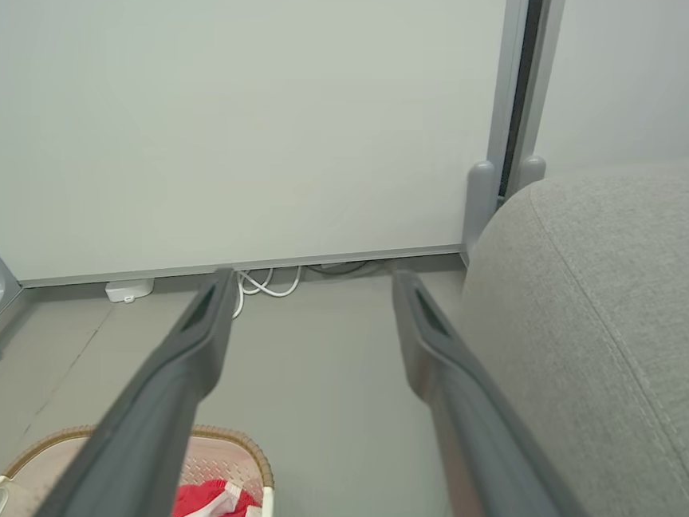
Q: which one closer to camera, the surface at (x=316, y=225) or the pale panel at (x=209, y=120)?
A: The pale panel at (x=209, y=120)
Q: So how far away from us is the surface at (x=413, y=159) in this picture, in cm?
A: 63.9 cm
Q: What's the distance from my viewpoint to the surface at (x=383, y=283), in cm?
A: 79.1 cm
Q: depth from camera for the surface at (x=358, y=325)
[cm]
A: 70.8 cm
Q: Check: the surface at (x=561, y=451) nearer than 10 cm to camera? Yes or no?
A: No
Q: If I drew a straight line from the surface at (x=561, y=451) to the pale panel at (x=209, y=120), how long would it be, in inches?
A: 23.1 in
